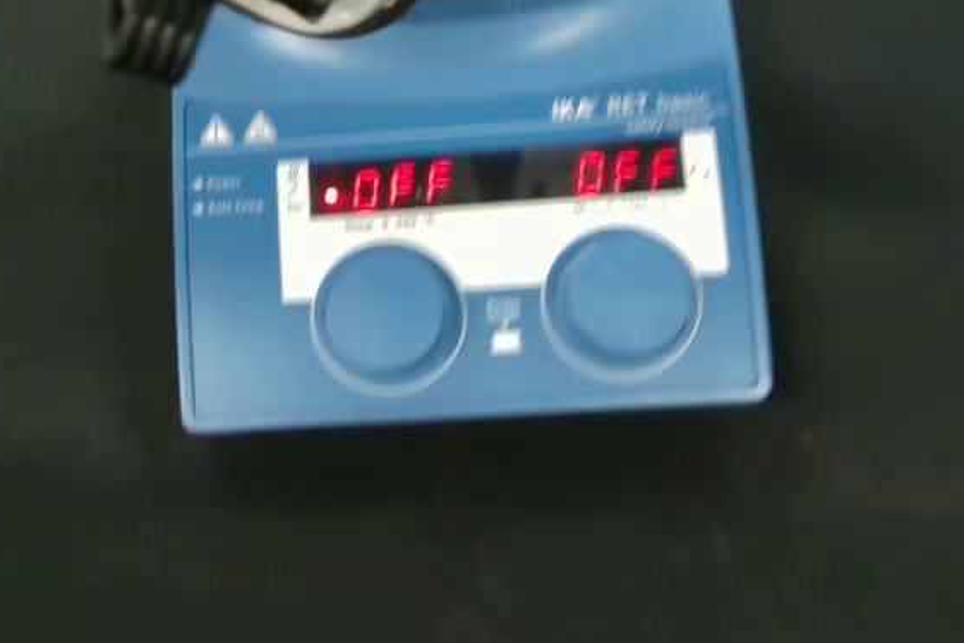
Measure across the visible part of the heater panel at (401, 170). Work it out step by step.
True span ≈ 16.1 cm
Opposite edges: (174, 183), (748, 151)
Span in pixels = sqrt((748 - 174)^2 + (183 - 151)^2) = 575 px
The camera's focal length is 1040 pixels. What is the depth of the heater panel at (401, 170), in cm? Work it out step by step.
Depth = focal length * true span / span in pixels = 1040 * 16.1 / 575 = 29.1 cm
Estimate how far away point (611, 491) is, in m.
0.289
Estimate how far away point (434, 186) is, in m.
0.291
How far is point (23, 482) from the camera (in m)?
0.299
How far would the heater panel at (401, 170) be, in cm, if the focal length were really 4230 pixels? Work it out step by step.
Depth = focal length * true span / span in pixels = 4230 * 16.1 / 575 = 118.4 cm
